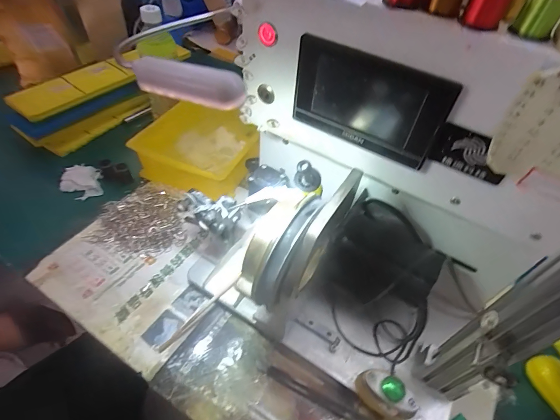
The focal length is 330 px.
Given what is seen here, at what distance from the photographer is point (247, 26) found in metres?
0.308

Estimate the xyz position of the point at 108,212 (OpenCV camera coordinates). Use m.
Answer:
(-0.268, 0.004, 0.518)

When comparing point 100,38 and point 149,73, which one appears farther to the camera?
point 100,38

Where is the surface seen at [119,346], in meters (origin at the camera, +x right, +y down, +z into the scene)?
(-0.191, 0.163, 0.395)

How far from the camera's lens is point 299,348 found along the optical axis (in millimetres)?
394

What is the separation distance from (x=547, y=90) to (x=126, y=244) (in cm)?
49.9

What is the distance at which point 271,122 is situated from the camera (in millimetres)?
374

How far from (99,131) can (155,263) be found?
1.099 ft

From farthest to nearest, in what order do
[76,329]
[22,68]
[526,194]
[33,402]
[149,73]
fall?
[22,68] > [76,329] > [33,402] > [526,194] > [149,73]

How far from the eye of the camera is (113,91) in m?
0.621

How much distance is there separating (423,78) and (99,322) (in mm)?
437

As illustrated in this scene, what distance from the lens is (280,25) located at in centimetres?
29.9

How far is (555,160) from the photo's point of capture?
240 millimetres

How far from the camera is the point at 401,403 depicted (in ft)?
1.115

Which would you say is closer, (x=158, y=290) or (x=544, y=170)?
(x=544, y=170)

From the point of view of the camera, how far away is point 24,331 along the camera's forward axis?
1.697 ft

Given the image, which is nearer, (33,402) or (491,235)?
(491,235)

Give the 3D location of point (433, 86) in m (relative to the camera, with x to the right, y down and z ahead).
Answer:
(0.117, -0.094, 0.253)

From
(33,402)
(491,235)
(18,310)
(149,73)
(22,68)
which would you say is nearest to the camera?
(149,73)

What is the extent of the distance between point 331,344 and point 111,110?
0.577 m

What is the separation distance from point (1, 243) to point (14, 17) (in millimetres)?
445

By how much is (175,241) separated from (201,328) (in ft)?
0.463

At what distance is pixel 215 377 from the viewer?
380mm
